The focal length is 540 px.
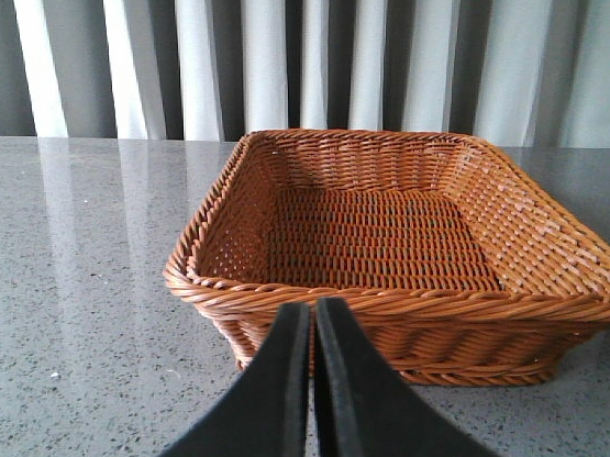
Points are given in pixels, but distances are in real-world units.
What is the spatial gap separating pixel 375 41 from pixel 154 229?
0.416m

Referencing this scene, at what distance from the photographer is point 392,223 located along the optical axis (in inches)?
18.63

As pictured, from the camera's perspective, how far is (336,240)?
17.51 inches

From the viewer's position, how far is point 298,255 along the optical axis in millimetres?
421

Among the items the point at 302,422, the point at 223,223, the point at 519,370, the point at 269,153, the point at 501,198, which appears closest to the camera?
the point at 302,422

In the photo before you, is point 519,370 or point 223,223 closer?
point 519,370

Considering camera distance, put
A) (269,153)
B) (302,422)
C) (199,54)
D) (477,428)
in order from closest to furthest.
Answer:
(302,422) < (477,428) < (269,153) < (199,54)

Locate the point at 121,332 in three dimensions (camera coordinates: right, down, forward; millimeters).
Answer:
(-113, 64, 342)

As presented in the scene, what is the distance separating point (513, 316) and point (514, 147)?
1.914ft

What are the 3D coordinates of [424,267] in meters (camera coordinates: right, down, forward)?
(0.089, 0.029, 0.401)

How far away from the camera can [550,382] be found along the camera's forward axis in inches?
11.80

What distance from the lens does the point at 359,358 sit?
0.085m

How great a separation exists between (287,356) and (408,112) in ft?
2.368

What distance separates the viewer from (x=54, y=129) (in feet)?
2.539

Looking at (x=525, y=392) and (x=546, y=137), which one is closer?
(x=525, y=392)

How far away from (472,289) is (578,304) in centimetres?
12.8

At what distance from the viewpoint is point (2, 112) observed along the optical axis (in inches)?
31.14

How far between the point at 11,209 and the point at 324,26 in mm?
445

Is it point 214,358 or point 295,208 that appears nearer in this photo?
point 214,358

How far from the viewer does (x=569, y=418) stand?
10.85 inches

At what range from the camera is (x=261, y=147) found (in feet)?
1.760

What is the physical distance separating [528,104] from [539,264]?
0.470 meters

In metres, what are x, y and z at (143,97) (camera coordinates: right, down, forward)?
(-0.226, -0.184, 0.757)
